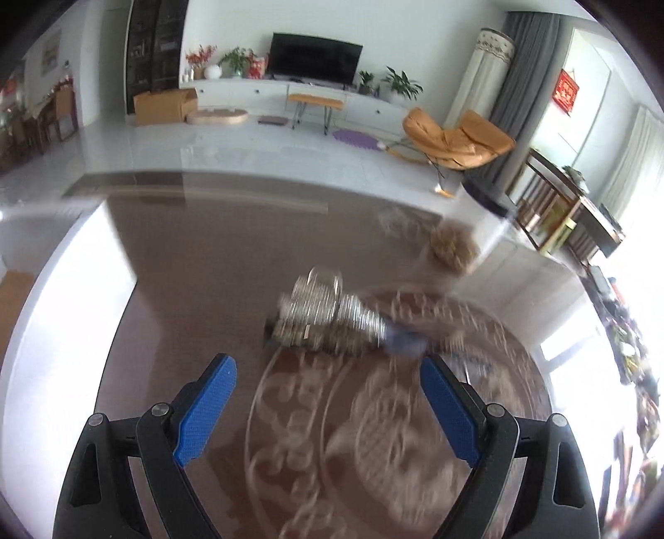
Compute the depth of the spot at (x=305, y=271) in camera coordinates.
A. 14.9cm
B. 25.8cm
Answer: B.
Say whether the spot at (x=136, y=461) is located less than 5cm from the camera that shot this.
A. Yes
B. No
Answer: B.
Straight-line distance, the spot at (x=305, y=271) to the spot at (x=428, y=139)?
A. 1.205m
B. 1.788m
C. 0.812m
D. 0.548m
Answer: B.
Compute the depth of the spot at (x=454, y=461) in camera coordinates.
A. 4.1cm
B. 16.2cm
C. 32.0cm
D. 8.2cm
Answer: B.
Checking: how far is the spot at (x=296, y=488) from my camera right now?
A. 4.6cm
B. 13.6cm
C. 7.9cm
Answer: B.
